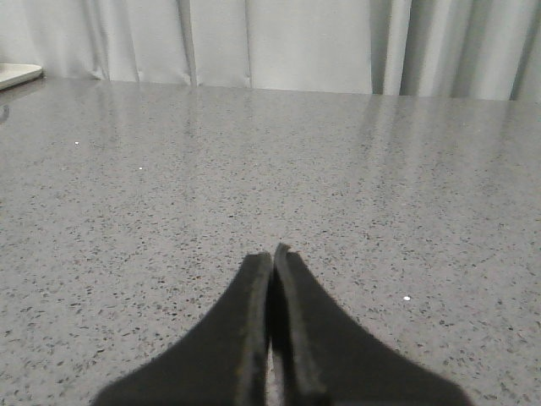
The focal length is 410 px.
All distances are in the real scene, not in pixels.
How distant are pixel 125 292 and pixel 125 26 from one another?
539 mm

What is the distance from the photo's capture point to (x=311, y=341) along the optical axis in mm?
73

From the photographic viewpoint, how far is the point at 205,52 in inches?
25.53

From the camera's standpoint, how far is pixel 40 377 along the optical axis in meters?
0.175

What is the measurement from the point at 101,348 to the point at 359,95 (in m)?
0.555

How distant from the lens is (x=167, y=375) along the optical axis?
6.2 cm

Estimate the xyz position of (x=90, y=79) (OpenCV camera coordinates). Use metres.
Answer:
(-0.298, -0.171, 0.687)

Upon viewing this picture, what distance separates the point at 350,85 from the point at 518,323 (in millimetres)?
506

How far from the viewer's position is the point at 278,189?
13.58 inches

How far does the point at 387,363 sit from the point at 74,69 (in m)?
0.734

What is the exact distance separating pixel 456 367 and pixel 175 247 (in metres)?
0.168

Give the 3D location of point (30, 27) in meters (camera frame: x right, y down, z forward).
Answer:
(-0.380, -0.247, 0.660)

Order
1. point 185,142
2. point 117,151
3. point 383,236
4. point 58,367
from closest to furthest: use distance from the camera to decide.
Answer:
point 58,367
point 383,236
point 117,151
point 185,142

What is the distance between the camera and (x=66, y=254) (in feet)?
0.832

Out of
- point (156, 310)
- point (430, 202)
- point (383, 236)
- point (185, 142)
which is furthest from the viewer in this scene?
point (185, 142)

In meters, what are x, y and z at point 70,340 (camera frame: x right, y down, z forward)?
(-0.093, 0.072, 0.194)

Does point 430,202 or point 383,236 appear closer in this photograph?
point 383,236

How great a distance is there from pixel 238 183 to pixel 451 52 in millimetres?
484

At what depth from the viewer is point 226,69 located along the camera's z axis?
661mm

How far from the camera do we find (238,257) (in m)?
0.256

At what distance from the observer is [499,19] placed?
24.66 inches

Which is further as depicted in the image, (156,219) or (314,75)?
(314,75)

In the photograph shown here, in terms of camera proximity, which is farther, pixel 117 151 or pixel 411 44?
pixel 411 44
